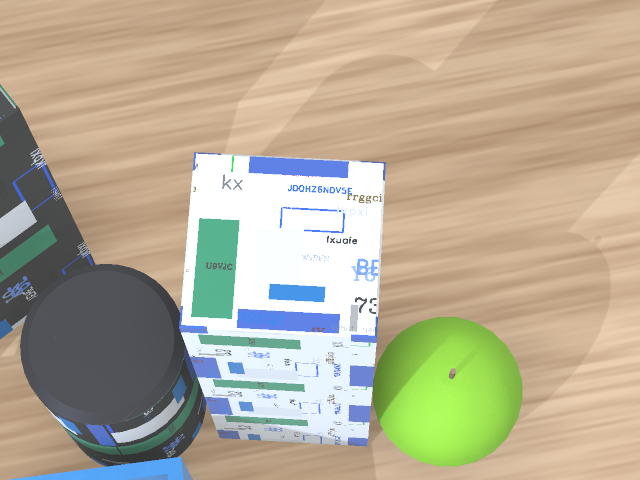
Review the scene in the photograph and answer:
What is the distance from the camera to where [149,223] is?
0.81 m

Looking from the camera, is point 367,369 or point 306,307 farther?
point 367,369

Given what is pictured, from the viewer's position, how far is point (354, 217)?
0.59 meters

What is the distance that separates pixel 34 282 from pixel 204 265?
19.8 cm

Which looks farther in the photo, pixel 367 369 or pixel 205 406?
pixel 205 406

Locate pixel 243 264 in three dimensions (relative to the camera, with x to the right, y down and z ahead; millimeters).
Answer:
(-27, 9, 588)

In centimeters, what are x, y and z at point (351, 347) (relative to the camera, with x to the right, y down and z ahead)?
(1.1, 3.8, 59.5)

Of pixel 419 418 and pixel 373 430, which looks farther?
pixel 373 430

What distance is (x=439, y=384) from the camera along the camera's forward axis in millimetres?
725

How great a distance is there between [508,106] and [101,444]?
26.7 centimetres

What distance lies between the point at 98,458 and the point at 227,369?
13.9 cm

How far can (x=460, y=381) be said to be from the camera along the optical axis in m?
0.72

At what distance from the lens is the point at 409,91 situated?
2.727 ft

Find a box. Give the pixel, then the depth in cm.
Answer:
(284, 294), 58.5 cm

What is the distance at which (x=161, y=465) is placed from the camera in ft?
2.30

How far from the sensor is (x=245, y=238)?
0.59 meters

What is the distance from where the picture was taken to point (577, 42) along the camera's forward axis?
2.749ft

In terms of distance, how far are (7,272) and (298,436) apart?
15.0 cm
